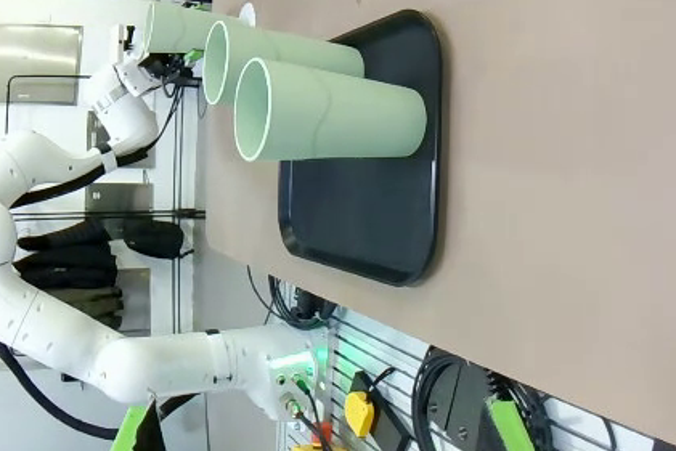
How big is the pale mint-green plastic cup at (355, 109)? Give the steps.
True size ≈ 17.1 cm
Opposite edges: (235, 109), (424, 109)
Size in the image = 424 − 235 = 189 px
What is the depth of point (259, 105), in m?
0.506
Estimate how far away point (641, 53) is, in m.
0.308
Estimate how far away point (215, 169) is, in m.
1.110
